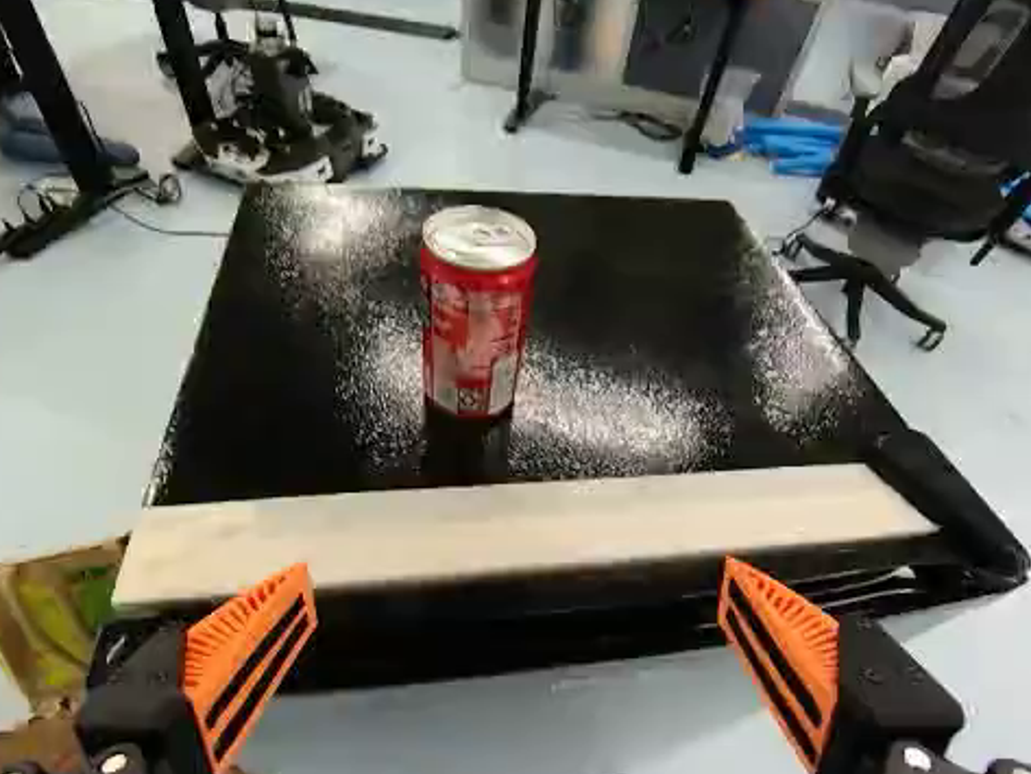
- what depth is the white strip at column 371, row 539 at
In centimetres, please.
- That's 25.8 centimetres.
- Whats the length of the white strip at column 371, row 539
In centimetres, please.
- Estimated 42.4 centimetres.
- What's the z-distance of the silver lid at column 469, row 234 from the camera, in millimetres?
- I'd say 258 millimetres.
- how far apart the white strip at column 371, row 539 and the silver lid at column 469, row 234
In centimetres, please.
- Around 15.9 centimetres.
